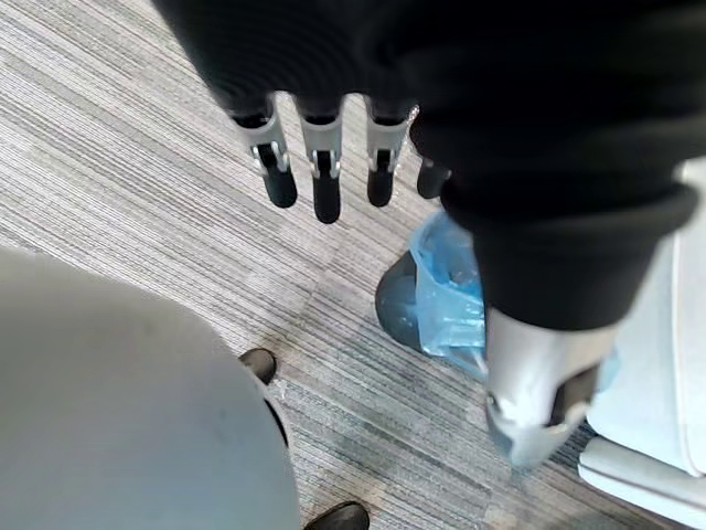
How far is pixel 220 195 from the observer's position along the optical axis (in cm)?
58.0

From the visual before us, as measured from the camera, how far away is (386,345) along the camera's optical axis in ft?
1.99

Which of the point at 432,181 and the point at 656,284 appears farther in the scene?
the point at 656,284

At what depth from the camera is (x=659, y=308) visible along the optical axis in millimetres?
413

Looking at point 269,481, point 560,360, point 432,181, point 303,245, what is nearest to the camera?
point 560,360

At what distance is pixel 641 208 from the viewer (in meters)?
0.04

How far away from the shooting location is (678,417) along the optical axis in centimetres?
37.7

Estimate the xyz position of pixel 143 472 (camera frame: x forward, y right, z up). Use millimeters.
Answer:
(68, -45, -40)

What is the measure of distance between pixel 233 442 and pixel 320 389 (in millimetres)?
491

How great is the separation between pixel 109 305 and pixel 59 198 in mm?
598

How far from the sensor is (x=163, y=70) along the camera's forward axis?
1.953 feet

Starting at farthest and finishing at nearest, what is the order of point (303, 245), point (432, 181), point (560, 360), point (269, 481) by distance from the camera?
1. point (303, 245)
2. point (432, 181)
3. point (269, 481)
4. point (560, 360)

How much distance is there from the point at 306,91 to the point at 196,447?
0.279 feet

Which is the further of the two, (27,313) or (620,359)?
(620,359)

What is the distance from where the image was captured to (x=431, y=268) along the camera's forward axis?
36.7 centimetres

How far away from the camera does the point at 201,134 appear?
59.1cm

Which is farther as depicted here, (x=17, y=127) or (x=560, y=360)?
(x=17, y=127)

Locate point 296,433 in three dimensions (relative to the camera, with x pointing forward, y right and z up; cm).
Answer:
(53.8, -10.9, -25.5)

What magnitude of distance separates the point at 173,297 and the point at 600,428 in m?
0.67

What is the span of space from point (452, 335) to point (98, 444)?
0.28m

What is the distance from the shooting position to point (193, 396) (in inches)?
3.53

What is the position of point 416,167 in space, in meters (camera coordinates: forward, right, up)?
(0.693, 0.109, 0.223)

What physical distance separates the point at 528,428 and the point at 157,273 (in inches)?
23.08
